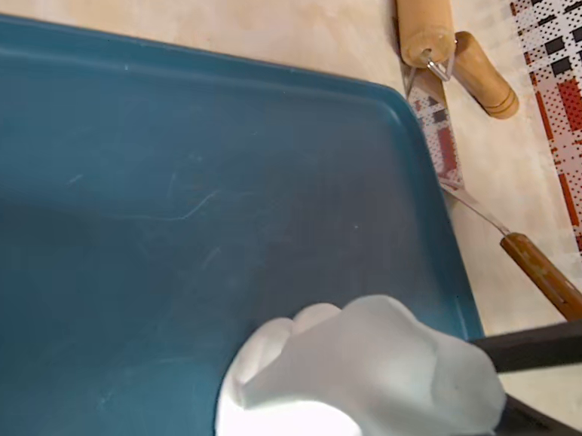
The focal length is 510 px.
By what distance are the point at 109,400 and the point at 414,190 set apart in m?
0.265

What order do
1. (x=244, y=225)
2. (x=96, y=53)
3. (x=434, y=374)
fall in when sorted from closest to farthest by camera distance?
(x=434, y=374)
(x=96, y=53)
(x=244, y=225)

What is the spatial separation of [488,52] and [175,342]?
1.802 feet

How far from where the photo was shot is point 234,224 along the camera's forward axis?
9.12 inches

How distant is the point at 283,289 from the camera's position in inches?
9.69

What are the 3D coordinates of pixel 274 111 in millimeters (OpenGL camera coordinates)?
(-11, 55, -277)

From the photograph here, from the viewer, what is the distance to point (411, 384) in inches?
6.60

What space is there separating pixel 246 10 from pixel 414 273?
0.186 meters

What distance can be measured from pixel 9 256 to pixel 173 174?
0.078m

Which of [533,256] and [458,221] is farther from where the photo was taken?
[458,221]

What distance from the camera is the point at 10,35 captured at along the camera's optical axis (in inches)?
6.47

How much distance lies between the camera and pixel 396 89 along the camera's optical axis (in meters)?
0.411

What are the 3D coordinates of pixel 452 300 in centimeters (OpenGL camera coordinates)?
(10.4, -5.1, -36.9)

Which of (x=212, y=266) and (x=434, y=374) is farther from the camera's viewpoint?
(x=212, y=266)

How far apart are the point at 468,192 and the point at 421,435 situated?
32.4 centimetres

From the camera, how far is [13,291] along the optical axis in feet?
0.493

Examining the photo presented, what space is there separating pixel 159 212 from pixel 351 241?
0.132m

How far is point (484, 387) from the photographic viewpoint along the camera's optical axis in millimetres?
164

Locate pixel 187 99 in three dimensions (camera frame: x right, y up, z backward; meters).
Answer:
(-0.049, 0.052, -0.229)

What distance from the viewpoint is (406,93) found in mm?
423

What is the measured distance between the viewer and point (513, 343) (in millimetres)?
170

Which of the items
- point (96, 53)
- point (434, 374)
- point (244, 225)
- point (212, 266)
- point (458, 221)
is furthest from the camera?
point (458, 221)

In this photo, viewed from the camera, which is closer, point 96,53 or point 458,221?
point 96,53
